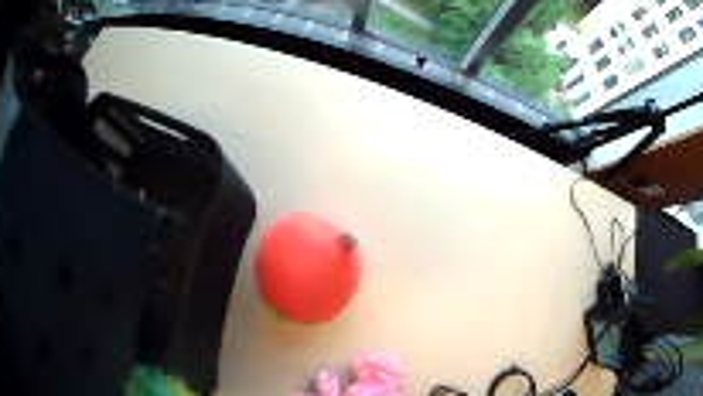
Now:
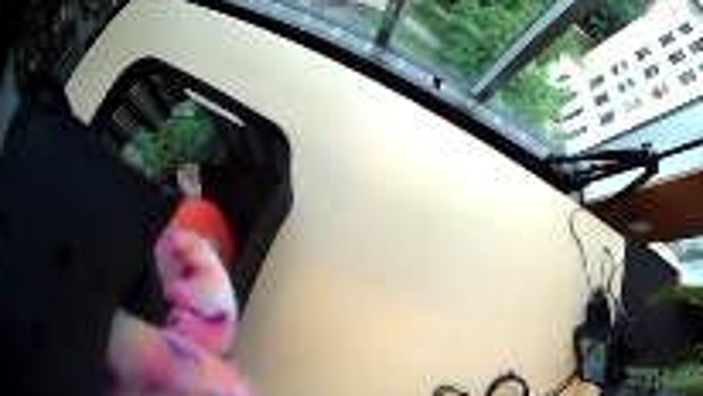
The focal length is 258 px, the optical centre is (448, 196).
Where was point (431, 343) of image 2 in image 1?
[427, 341]
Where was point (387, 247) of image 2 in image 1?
[369, 246]
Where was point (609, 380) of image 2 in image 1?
[625, 362]
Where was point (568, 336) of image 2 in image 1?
[578, 319]
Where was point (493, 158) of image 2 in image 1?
[485, 135]
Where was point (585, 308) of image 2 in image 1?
[595, 288]
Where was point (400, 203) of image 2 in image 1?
[380, 197]
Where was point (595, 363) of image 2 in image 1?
[609, 347]
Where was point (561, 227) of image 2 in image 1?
[563, 202]
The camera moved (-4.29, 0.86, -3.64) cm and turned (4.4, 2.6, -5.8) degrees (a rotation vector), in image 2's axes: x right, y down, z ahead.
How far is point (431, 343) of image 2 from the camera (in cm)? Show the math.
Match in image 1: (427, 341)
Lens distortion: too large to triangulate
Depth ≈ 36.8 cm
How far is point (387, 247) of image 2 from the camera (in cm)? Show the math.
Match in image 1: (369, 246)
Lens distortion: small
Corrected for the turn = (369, 246) rotated by (-4.4, -2.6, 5.8) degrees = (349, 259)
Disparity in x = 349 - 387 = -38 px
Pixels from centre = 349 - 448 = -99 px
Depth = (focal length × move right - pixels from centre × move ahead) / disparity = (258 × (-4.29) - (-99) × (-3.64)) / (-38) = (-1106.82 - 360.36) / (-38) = -1467.18 / (-38) = 38.6 cm
